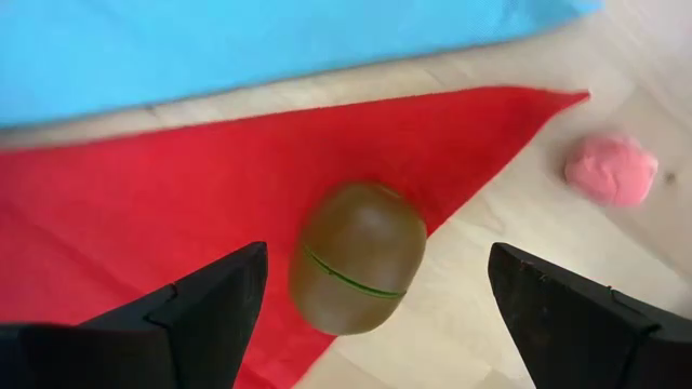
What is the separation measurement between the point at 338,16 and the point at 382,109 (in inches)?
1.66

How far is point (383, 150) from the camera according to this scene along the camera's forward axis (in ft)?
0.501

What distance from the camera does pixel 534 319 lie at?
84mm

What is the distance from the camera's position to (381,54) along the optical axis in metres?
0.146

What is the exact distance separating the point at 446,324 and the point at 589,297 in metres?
0.112

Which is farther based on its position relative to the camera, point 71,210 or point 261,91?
point 71,210

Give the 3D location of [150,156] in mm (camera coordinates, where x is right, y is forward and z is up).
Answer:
(-96, 168, 21)

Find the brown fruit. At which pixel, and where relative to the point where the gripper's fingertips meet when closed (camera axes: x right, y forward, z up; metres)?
(357, 257), offset (-0.007, 0.014, -0.002)

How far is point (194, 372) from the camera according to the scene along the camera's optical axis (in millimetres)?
65

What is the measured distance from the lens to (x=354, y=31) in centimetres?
14.5

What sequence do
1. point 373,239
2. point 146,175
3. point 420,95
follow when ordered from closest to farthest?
point 373,239 → point 420,95 → point 146,175

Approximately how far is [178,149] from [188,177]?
0.014 metres

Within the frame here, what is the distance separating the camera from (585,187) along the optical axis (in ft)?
0.446

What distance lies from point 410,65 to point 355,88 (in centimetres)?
2.5

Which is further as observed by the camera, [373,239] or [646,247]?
[646,247]

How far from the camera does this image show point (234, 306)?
82 millimetres

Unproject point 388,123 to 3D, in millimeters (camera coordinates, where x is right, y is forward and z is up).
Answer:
(17, 151, 32)

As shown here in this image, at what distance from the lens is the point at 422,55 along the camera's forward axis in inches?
5.69
